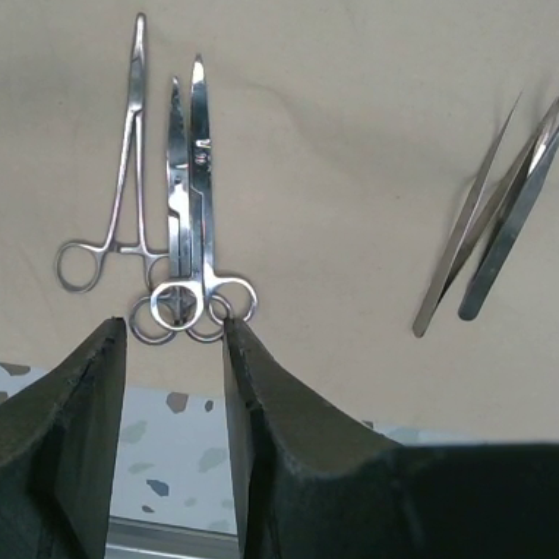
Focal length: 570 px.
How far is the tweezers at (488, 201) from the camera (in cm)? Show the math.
Physical size ≈ 3.2 cm
Opposite edges: (468, 192), (526, 218)
Size in the image = √((526 − 468)² + (218 − 192)²) = 64 px
Distance from the camera = focal length × physical size ÷ size in the image = 570 × 3.2 ÷ 64 = 28.5 cm
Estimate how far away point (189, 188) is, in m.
0.280
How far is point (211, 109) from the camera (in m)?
0.270
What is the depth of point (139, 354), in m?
0.309
